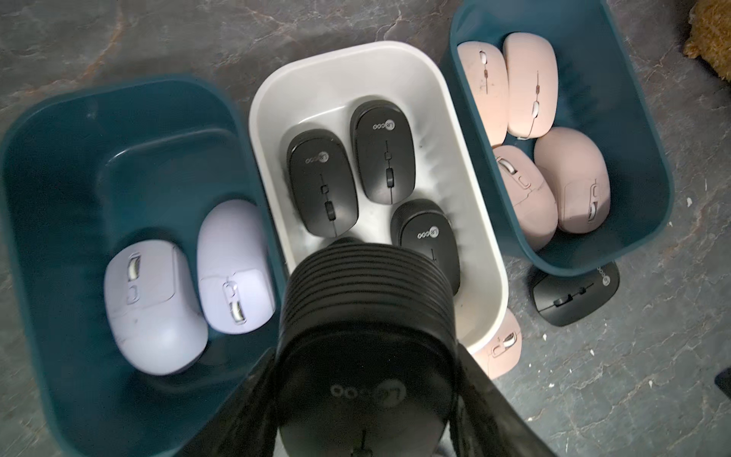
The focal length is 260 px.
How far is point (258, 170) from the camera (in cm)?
19.5
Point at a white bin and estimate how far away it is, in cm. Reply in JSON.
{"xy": [313, 92], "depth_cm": 22.8}
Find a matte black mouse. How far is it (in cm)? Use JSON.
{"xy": [422, 232], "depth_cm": 23.3}
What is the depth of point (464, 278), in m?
0.252
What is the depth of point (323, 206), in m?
0.231
